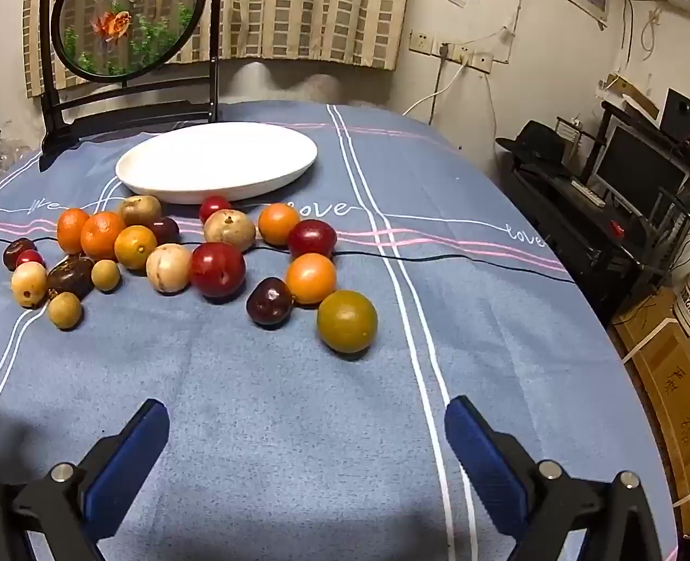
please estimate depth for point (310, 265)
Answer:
~23.0 cm.
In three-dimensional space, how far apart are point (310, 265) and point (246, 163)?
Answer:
~25.1 cm.
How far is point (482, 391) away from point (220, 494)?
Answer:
~16.9 cm.
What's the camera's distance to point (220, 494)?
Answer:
~12.9 cm.
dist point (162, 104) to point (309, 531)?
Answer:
~64.2 cm.
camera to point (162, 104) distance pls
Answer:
~47.3 cm.
